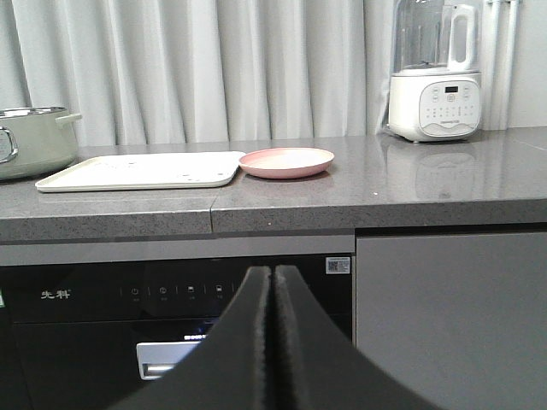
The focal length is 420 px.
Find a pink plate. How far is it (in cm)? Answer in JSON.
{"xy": [265, 158], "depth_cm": 94.3}
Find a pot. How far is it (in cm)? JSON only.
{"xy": [38, 144], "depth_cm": 89.8}
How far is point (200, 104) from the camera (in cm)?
125.7
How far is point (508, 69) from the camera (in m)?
1.183
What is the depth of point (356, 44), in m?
1.198
